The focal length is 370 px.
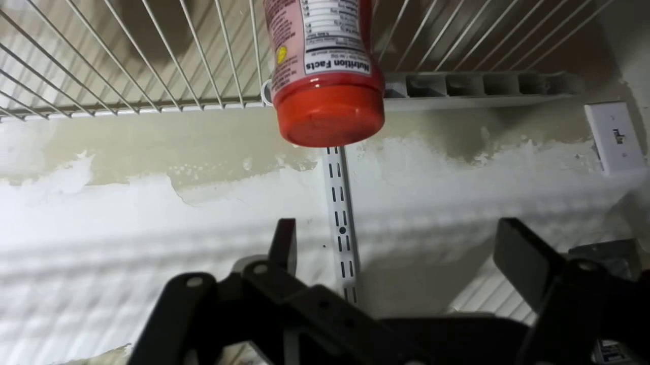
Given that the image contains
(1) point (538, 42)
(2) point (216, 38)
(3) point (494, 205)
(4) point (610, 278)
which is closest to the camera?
(4) point (610, 278)

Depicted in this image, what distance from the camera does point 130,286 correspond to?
438mm

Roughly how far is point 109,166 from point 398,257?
0.378 m

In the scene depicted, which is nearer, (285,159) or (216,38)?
(216,38)

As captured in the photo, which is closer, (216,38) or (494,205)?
(216,38)

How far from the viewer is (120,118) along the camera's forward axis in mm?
472

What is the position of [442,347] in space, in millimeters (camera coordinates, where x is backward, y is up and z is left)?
(-84, -37, -26)

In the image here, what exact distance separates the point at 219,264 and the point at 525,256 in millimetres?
382

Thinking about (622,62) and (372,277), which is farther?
(622,62)

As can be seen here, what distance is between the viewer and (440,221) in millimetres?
483

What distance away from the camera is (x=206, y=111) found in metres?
0.485

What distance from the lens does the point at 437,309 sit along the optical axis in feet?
1.512

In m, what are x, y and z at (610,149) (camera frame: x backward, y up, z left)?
(-0.521, 0.050, -0.395)

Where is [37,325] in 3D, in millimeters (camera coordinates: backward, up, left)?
(-421, -159, 327)

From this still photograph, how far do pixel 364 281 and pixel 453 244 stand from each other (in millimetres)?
125

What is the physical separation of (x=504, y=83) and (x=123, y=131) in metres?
0.484

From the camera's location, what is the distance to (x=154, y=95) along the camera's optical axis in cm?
42.7

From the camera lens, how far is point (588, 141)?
52.4cm

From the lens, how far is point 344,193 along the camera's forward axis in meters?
0.477

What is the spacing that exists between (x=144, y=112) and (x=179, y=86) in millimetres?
85

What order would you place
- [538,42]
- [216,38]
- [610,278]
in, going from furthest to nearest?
[538,42], [216,38], [610,278]

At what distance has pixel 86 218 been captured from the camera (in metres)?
0.451

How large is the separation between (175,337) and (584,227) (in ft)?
1.842
